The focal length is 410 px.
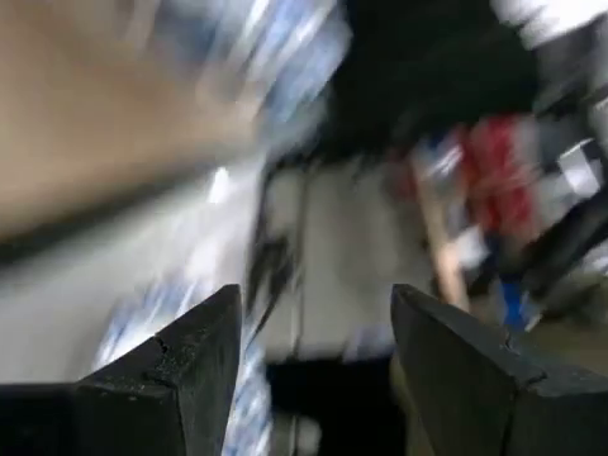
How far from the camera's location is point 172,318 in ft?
1.15

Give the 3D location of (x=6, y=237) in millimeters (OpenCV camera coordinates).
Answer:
(-183, 6, 239)

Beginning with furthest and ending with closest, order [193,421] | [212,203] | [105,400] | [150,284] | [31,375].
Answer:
[212,203] → [150,284] → [31,375] → [193,421] → [105,400]

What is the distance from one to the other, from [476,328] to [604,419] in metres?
0.03

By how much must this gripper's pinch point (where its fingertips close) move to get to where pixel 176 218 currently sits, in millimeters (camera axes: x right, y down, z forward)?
(-126, -29, 277)

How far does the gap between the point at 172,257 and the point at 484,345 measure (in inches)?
13.08

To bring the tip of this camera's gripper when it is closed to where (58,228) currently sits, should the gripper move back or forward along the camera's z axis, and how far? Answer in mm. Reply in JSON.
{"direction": "forward", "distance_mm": 163}

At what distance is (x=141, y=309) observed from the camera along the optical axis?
319 millimetres

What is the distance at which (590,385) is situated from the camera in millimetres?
60

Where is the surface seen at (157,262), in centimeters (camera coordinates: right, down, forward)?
(-12.8, 3.0, 35.0)

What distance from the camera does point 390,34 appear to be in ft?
2.48

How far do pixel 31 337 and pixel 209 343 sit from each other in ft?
0.74

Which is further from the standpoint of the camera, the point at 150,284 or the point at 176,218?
the point at 176,218

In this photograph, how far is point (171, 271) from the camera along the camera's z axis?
36.2 cm

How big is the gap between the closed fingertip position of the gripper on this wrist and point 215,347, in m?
0.04

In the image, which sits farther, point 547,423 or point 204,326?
point 204,326

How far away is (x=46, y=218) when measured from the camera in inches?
10.46

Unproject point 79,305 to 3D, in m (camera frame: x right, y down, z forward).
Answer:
(-0.154, 0.054, 0.271)

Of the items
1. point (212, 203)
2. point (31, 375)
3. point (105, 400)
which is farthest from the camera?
point (212, 203)

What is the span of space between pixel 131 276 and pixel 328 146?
2.052 ft

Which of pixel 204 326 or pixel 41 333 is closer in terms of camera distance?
pixel 204 326

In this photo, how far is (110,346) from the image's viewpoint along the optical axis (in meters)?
0.29

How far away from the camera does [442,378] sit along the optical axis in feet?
0.26

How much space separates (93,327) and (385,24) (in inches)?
27.82

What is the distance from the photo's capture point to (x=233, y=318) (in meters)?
0.09

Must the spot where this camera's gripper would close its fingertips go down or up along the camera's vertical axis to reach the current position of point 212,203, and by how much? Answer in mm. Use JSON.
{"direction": "up", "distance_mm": 47}

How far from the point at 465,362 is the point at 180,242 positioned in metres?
0.34
